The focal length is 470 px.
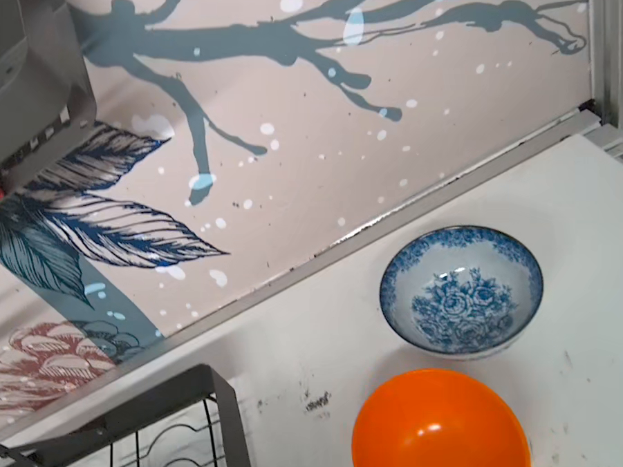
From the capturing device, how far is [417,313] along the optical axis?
1.513 feet

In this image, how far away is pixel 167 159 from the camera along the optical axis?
47.6 cm

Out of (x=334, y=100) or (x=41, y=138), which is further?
(x=334, y=100)

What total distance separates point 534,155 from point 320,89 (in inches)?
9.07

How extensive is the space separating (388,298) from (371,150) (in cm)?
17.3

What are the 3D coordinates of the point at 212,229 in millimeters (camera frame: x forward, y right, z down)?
(546, -120, -5)

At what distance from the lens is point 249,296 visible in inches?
23.87

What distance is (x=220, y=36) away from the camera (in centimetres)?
42.3

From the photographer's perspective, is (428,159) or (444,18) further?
(428,159)

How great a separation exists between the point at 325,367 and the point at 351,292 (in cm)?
8.5

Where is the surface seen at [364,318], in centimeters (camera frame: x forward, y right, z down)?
(50.4, 4.8, 8.2)

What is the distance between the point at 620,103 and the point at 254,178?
371 millimetres

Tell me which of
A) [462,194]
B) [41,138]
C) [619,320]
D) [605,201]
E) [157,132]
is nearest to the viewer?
[41,138]

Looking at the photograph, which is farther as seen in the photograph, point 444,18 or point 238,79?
point 444,18

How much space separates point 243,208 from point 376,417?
0.857 feet

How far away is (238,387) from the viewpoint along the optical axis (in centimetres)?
50.4

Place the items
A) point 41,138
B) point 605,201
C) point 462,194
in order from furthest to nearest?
point 462,194, point 605,201, point 41,138

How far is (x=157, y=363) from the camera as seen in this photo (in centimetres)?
56.9

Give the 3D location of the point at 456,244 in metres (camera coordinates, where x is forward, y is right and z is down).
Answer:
(0.462, 0.122, 0.011)

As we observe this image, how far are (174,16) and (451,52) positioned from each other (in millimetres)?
270

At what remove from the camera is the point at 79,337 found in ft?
1.898

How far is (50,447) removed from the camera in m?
0.448

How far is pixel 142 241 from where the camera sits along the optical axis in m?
0.524
